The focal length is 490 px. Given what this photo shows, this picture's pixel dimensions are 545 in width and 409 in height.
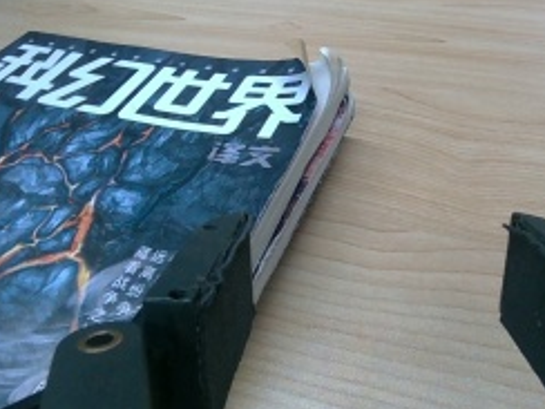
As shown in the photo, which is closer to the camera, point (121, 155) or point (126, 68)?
point (121, 155)

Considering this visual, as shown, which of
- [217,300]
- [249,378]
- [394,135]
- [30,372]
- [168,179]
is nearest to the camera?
[217,300]

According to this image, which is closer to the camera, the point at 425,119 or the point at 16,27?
the point at 425,119

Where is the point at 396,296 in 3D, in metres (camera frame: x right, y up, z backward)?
(0.045, -0.033, -0.170)

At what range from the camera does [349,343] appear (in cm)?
16.1

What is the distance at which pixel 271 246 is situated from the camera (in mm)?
164

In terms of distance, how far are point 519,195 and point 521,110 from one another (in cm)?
6.0

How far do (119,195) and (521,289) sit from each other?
139mm

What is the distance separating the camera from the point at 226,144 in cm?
18.9

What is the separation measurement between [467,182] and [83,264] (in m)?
0.153

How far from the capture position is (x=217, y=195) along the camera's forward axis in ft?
0.558

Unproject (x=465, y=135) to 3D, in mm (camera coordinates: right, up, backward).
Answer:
(93, 33, -223)

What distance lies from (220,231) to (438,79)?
0.202 metres

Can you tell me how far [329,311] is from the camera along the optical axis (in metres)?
0.171

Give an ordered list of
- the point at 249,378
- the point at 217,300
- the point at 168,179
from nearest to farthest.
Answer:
the point at 217,300, the point at 249,378, the point at 168,179

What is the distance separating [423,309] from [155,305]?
118 mm

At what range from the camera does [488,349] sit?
0.496 feet

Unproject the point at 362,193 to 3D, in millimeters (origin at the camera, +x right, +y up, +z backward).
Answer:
(39, 5, -206)

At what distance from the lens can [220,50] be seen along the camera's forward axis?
0.299m

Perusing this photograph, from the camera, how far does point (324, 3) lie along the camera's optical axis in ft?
1.077

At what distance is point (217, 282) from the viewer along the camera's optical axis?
0.079 meters

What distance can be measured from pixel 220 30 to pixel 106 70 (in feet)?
0.320

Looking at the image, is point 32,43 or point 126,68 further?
point 32,43
